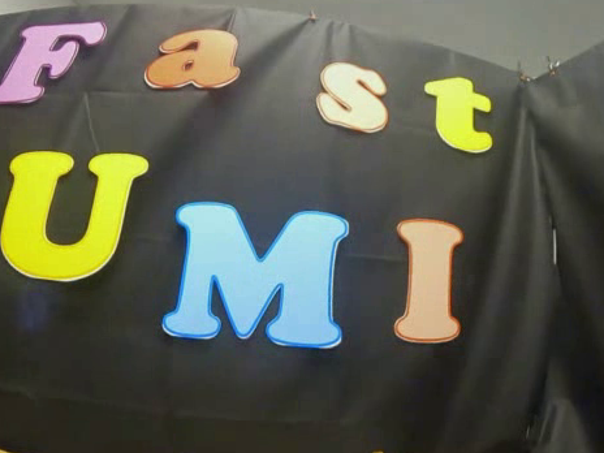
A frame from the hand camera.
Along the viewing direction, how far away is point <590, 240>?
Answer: It's roughly 33.1 in from the lens.
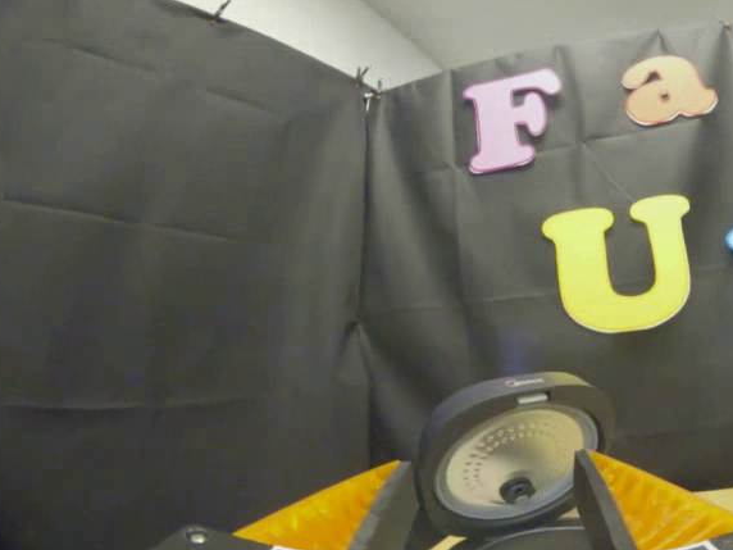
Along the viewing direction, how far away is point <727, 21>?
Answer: It's roughly 24.5 in from the lens.
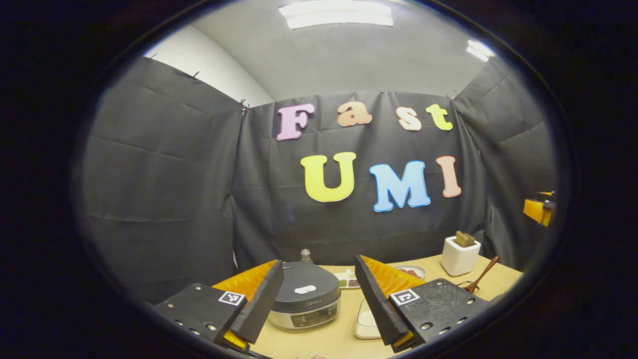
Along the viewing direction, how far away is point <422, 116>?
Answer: It's roughly 37.8 in from the lens.
